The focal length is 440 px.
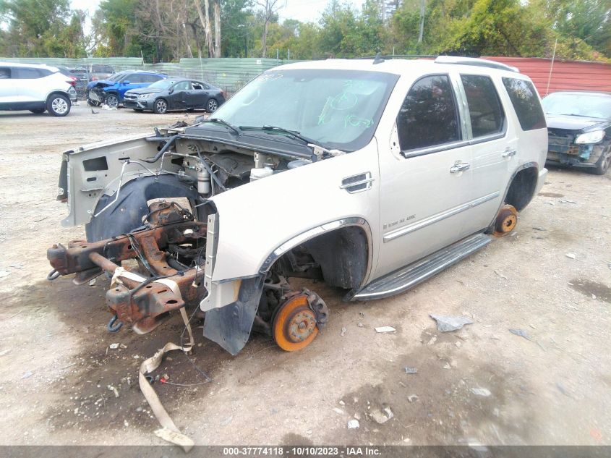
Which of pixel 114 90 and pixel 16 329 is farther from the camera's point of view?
pixel 114 90

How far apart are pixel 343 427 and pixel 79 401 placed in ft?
5.10

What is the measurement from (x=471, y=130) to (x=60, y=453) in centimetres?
373

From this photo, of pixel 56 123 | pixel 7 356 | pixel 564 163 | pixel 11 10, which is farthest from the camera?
pixel 11 10

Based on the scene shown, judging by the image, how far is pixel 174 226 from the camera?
3.41m

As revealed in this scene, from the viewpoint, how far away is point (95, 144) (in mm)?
3740

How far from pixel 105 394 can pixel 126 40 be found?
48.3 metres

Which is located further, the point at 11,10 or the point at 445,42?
the point at 11,10

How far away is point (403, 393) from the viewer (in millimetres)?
2721

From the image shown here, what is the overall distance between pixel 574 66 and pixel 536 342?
59.3 ft

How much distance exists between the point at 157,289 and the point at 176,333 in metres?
0.91

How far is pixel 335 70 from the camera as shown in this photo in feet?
11.7

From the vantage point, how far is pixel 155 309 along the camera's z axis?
238 cm

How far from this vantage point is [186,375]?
2.81 m

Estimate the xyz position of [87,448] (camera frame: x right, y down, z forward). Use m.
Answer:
(-1.13, 1.13, 2.27)

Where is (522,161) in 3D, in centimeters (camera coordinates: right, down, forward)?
(228, -71, 461)

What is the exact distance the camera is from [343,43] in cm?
3397

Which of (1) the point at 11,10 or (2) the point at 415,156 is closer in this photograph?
(2) the point at 415,156

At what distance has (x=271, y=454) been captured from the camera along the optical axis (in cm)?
227

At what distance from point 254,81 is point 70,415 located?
314cm

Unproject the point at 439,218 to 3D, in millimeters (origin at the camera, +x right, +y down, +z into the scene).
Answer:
(1114, -84, 3641)

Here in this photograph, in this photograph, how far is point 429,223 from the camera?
3.55 m

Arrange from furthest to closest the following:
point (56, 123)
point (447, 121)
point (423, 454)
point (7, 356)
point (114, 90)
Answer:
point (114, 90) > point (56, 123) > point (447, 121) > point (7, 356) > point (423, 454)
